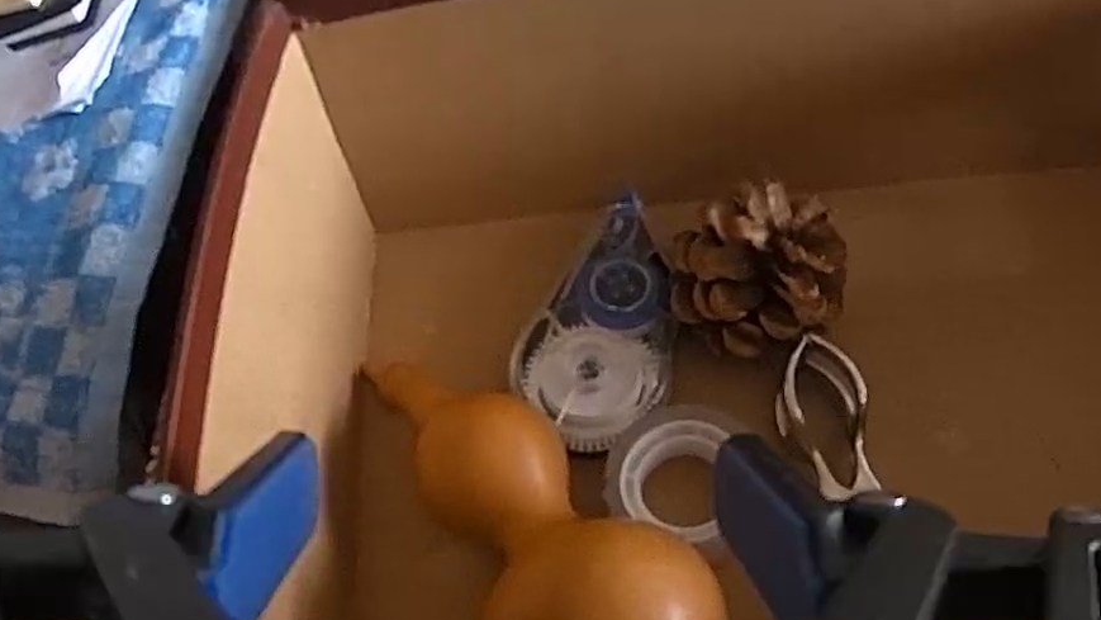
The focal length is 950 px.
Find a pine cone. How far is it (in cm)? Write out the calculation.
Location: (759, 268)
Endpoints: (669, 302), (841, 235)
Span in the image = √((841 − 669)² + (302 − 235)²) = 185 px
Physical span ≈ 5.1 cm
Distance = focal length × physical span ÷ span in the image = 950 × 5.1 ÷ 185 = 26.2 cm
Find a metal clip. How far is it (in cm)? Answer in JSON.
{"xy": [826, 407], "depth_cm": 24.6}
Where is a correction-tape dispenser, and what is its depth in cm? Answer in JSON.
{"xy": [604, 325], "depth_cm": 26.8}
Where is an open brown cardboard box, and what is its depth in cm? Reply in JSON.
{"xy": [883, 90], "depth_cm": 25.9}
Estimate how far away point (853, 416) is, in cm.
24.1
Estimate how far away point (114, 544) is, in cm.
8.5
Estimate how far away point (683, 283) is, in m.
0.260
